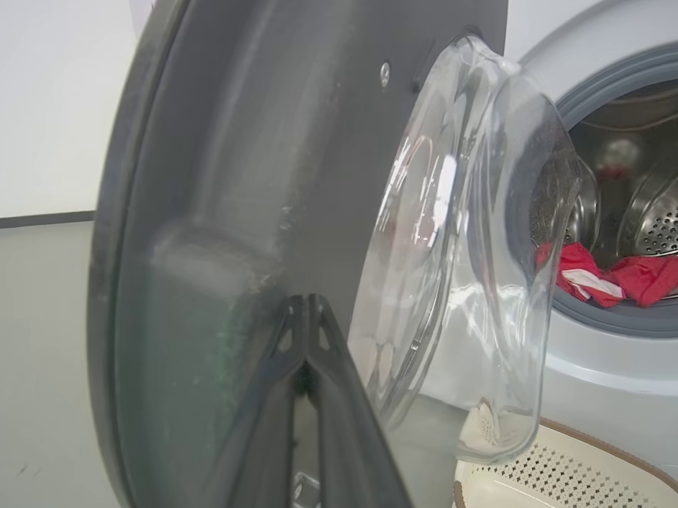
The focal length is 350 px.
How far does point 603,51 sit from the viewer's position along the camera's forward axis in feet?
1.22

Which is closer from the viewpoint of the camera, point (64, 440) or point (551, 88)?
point (551, 88)

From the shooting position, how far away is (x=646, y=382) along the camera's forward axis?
0.49 metres

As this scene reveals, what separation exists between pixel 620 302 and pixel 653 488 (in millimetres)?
253

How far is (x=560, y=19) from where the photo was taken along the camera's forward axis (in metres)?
0.36

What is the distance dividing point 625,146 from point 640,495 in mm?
575

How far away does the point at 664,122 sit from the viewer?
0.63 metres

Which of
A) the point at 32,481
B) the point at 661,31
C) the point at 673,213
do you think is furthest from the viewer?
the point at 673,213

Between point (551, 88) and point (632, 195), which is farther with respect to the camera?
point (632, 195)

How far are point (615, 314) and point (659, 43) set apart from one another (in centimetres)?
31.9

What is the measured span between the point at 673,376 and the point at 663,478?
0.14 m

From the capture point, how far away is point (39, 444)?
52.6 centimetres

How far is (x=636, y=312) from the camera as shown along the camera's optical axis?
0.49 m

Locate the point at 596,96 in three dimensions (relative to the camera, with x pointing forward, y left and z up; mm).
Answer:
(392, -279, 171)

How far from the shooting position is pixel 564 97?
40.6cm

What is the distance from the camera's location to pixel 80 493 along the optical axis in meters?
0.47

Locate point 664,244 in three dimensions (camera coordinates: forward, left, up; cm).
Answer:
(70.6, -62.5, 1.8)
